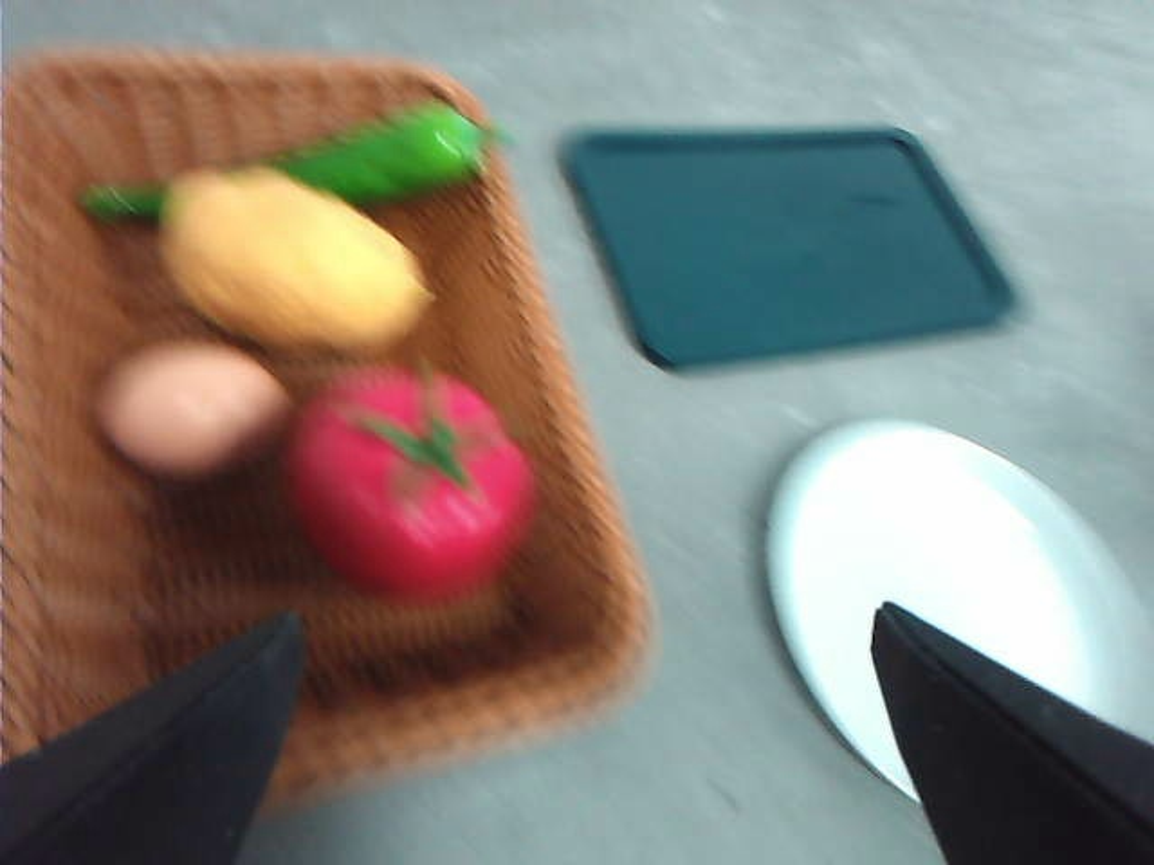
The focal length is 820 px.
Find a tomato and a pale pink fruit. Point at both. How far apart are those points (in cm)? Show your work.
Tomato: at (412, 480), depth ≈ 26.9 cm
Pale pink fruit: at (186, 408), depth ≈ 29.3 cm
Offset across the image ≈ 8.9 cm
Depth offset = 29.3 − 26.9 = 2.4 cm
Straight-line distance = √(offset across the image² + depth offset²) = √(8.9² + 2.4²) = 9.2 cm
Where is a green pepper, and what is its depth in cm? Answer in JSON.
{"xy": [370, 161], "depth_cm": 35.8}
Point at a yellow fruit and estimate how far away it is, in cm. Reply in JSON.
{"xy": [291, 262], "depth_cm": 31.0}
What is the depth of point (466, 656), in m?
0.310
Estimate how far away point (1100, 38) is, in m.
0.745
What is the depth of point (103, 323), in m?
0.322
